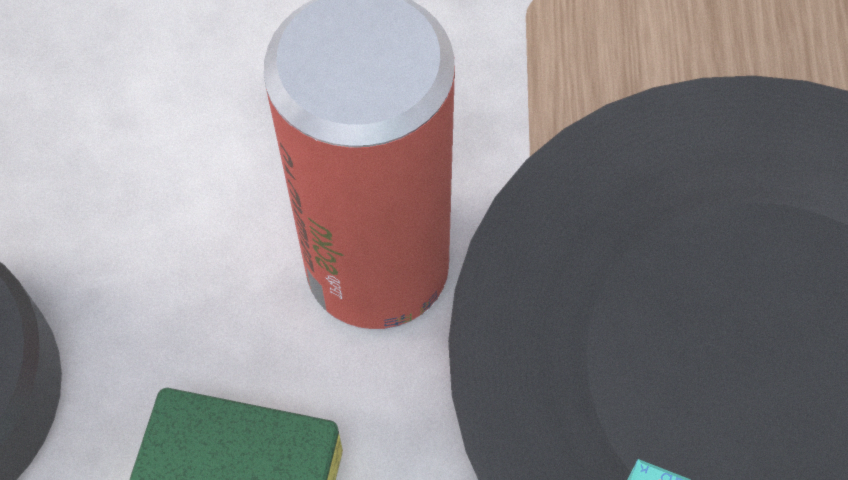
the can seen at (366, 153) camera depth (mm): 324
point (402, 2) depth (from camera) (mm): 338
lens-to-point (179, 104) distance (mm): 483
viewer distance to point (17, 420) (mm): 390
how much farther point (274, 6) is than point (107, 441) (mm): 86
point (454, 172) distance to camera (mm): 467
